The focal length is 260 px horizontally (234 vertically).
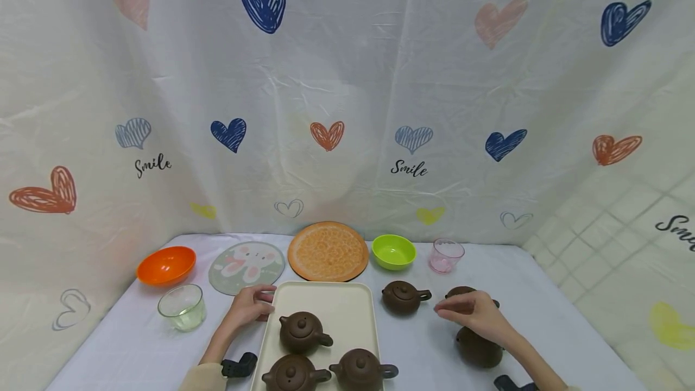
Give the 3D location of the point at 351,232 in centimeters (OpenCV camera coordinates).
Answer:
(3.6, 12.0, 73.8)

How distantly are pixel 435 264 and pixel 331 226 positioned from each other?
30.4cm

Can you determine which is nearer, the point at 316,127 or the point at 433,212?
the point at 316,127

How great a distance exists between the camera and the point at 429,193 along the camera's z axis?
2.162 feet

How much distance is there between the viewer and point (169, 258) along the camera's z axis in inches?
23.50

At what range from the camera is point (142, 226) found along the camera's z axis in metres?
0.583

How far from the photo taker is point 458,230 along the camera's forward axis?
72.8 centimetres

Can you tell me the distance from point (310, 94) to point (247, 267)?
47.3 centimetres

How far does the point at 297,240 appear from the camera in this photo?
2.340 feet

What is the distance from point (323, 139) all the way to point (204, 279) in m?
0.459

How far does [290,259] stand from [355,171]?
302mm

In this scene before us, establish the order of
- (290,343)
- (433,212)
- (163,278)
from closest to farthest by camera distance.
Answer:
(290,343) < (163,278) < (433,212)

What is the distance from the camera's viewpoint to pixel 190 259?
60.5cm

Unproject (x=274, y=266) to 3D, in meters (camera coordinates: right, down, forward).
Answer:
(-0.162, 0.199, 0.640)

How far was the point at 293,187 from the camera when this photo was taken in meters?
0.667

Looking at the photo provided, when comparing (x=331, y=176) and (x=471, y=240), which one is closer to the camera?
(x=331, y=176)

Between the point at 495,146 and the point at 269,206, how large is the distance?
0.572 meters

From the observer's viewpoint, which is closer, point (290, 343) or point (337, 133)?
point (290, 343)

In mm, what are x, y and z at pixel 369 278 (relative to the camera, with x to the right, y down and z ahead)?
(72, 224, 621)

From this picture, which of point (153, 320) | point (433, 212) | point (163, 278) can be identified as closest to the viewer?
point (153, 320)

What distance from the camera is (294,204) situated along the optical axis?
70.1 centimetres

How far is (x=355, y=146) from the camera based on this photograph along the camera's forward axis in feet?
1.954

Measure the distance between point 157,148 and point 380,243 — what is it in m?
0.570
